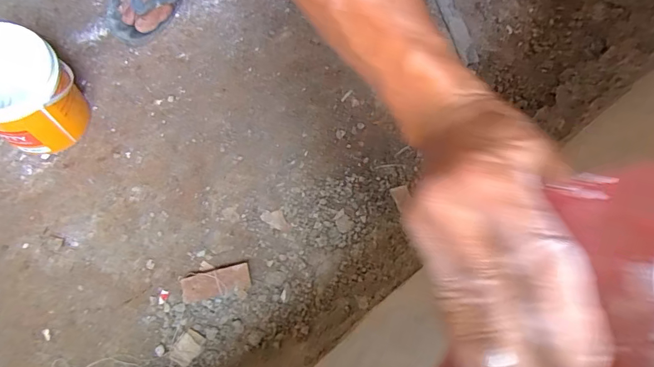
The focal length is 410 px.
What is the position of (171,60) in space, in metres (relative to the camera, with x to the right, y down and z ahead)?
(-0.297, -0.234, 0.775)

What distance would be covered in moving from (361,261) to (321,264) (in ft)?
0.227

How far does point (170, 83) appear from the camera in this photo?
0.764 m

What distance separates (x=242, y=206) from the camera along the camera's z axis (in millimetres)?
712

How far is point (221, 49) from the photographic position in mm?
793

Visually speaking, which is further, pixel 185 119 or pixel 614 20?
pixel 614 20

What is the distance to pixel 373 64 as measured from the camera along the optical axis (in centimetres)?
28.0

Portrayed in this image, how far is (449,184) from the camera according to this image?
208 millimetres

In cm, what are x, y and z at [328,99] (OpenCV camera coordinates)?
(0.2, -15.9, 78.3)

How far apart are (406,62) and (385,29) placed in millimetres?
25

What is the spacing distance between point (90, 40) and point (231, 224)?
449mm

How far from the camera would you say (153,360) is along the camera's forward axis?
0.662m

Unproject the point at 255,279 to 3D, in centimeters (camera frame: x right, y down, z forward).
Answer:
(-12.2, 16.3, 69.3)

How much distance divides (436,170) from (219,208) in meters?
0.557

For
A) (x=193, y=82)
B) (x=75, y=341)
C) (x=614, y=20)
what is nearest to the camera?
(x=75, y=341)

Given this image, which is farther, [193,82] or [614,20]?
[614,20]

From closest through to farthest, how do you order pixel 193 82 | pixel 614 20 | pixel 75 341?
pixel 75 341, pixel 193 82, pixel 614 20

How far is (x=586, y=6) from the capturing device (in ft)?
2.889

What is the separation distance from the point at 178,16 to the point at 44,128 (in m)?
0.324

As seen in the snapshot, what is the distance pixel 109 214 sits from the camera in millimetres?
692

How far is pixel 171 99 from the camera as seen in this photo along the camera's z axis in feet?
2.478

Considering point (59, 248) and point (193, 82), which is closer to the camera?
point (59, 248)

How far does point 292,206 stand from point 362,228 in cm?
12.7
